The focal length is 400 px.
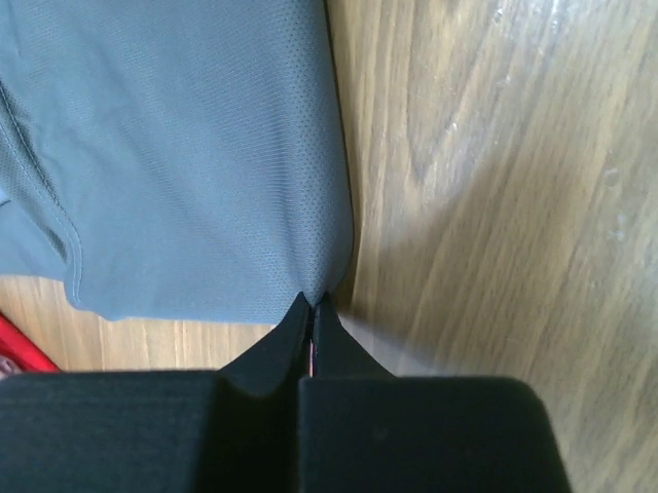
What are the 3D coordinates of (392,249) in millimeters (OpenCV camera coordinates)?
(20, -1, 134)

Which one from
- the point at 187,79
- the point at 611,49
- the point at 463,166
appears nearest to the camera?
the point at 611,49

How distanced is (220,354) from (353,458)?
18.8 centimetres

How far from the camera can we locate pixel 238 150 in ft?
0.48

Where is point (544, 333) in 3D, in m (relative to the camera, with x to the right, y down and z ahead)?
(0.061, 0.023, 0.114)

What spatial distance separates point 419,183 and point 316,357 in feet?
0.21

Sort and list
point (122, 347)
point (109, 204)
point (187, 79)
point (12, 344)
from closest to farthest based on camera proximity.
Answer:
1. point (187, 79)
2. point (109, 204)
3. point (122, 347)
4. point (12, 344)

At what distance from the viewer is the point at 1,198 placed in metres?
0.23

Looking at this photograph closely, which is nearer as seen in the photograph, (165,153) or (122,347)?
(165,153)

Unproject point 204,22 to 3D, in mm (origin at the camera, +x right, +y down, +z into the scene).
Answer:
(-43, -77, 134)

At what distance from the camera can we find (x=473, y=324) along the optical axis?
126 mm

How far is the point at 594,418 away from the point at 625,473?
18mm

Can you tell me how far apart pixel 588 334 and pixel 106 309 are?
0.23m

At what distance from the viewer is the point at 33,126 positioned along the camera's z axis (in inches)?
7.86

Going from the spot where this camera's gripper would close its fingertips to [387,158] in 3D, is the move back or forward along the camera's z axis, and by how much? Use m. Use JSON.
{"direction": "back", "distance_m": 0.023}

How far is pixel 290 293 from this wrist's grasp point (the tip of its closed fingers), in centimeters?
1.0

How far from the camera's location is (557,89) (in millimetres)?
97

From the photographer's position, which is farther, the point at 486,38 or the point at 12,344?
the point at 12,344

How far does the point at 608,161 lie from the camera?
0.314ft

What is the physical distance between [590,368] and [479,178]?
6.1 centimetres

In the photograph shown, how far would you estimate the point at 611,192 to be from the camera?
0.10 metres

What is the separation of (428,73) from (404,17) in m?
0.02

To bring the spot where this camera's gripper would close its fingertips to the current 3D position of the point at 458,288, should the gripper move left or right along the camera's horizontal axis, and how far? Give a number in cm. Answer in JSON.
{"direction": "right", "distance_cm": 4.6}

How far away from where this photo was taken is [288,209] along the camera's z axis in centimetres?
13.8

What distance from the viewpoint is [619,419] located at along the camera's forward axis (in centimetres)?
11.0

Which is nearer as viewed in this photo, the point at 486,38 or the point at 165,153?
the point at 486,38

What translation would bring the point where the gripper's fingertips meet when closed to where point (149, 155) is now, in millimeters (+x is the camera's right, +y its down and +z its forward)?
(-72, -60, 22)
